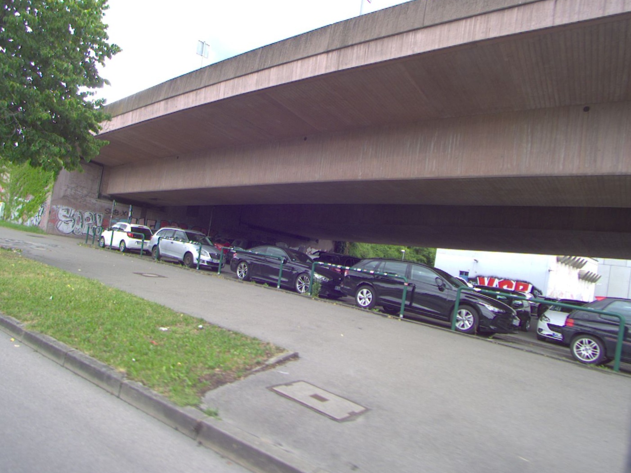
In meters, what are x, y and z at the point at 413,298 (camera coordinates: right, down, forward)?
(2.43, 1.49, 11.31)

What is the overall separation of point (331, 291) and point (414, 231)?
1783 centimetres

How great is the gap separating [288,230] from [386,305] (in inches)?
1250

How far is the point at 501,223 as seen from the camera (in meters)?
24.8

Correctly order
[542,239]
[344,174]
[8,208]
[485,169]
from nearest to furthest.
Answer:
[485,169] < [344,174] < [542,239] < [8,208]

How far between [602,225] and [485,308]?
15.8m

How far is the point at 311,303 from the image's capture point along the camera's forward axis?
11.2m

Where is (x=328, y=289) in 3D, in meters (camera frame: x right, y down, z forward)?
(0.40, 1.55, 13.52)

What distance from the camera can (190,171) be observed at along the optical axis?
24524 mm

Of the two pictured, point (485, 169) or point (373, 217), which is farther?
point (373, 217)

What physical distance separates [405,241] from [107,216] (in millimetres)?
23210

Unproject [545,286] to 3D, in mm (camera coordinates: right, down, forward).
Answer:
(22536, 4746, 45459)

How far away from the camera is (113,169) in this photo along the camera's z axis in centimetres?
3143

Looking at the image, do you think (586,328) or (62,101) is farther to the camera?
(62,101)

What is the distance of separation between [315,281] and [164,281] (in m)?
4.29

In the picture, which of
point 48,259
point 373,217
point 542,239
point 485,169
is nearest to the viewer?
point 48,259

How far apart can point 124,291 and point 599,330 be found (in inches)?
360

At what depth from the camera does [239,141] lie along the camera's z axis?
2122 cm

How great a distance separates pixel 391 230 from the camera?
3131 centimetres

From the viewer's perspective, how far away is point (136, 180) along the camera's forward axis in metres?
28.7

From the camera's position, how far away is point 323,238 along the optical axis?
46214 mm

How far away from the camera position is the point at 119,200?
108ft

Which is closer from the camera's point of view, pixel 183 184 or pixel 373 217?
pixel 183 184
